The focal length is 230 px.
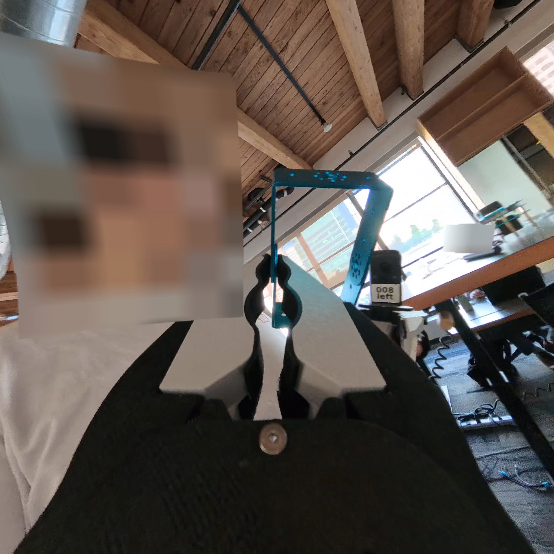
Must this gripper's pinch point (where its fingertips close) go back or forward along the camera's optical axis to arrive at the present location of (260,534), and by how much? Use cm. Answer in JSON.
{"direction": "back", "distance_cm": 11.5}

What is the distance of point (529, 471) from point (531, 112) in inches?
140.13

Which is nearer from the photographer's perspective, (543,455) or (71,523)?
(71,523)

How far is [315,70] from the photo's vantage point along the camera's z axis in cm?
248.7

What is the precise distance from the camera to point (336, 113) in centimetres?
321.3

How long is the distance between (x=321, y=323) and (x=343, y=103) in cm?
391.9

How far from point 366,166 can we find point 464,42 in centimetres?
167.7

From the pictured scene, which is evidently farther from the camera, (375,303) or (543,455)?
(543,455)

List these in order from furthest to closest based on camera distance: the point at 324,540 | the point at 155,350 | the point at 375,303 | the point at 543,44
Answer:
the point at 543,44 > the point at 375,303 > the point at 155,350 > the point at 324,540

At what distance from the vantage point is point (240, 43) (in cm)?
193.3

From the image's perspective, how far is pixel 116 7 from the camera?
146.2 centimetres

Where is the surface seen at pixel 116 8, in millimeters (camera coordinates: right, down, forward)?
(-1013, -1694, 1466)

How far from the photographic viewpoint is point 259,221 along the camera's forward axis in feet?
13.404

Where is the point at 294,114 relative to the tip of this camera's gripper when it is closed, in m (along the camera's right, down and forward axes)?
(0.214, -1.997, 2.725)

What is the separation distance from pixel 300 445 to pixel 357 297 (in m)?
0.111

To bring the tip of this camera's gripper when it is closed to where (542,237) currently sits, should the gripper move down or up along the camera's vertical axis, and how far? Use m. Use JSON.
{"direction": "up", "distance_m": 0.057}

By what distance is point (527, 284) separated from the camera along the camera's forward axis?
5.320 ft

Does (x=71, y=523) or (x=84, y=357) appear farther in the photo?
(x=84, y=357)

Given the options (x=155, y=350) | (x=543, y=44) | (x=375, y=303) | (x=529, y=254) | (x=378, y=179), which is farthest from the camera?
(x=543, y=44)

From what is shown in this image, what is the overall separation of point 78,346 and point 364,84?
3441 millimetres

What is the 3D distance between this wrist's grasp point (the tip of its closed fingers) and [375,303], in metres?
0.263

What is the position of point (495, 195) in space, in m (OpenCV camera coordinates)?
(2.718, -1.019, 2.895)

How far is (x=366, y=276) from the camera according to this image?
13.7 centimetres

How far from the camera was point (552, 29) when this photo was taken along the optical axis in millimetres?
2477

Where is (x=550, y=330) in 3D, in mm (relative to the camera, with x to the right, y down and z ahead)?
(2143, 416, 1818)

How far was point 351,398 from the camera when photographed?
0.204 ft

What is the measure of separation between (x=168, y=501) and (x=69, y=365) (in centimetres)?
29.9
